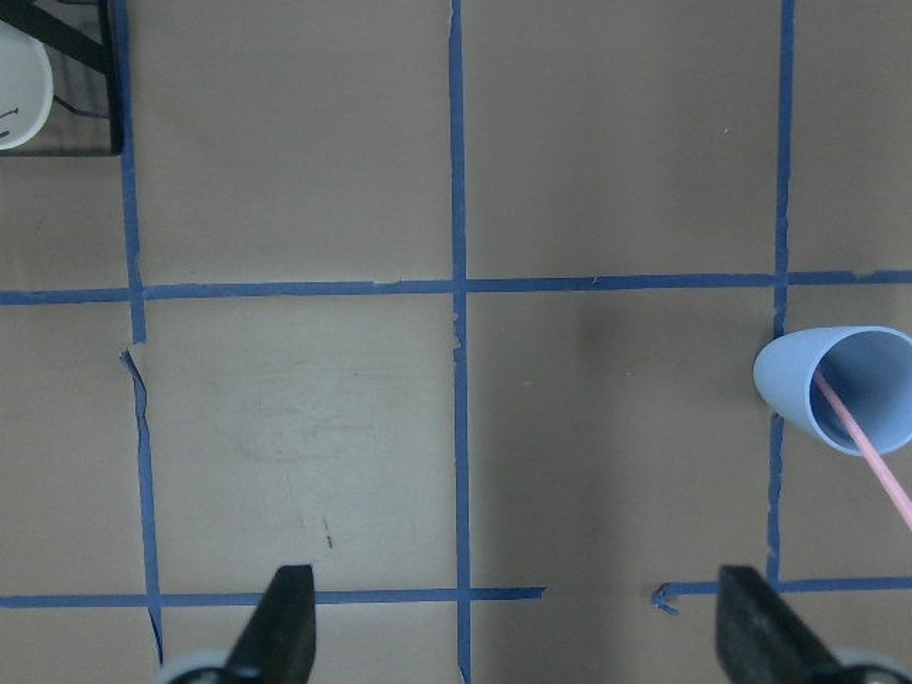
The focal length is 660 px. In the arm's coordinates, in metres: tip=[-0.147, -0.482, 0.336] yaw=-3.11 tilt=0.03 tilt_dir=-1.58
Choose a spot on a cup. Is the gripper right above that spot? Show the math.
Cup: pixel (862, 359)
Spot straight below the gripper: (476, 385)
Error right in the image ≈ 0.265 m
Error up in the image ≈ 0.021 m
Image right, in the arm's axes = (cos(yaw), sin(yaw)) = (cos(-3.11), sin(-3.11)) = (-1.000, -0.032)
Image up, in the arm's axes = (-sin(yaw), cos(yaw)) = (0.032, -1.000)
Move = error right × image right + error up × image up = 0.265 × (-1.000, -0.032) + 0.021 × (0.032, -1.000) = (-0.264, -0.029) m
Goal = tip + move = (-0.147, -0.482) + (-0.264, -0.029) = (-0.411, -0.511) m
Length of the move = √((-0.264)² + (-0.029)²) = 0.266 m
Lined up (within 0.02 m)? 0.266 ≥ 0.02, so no
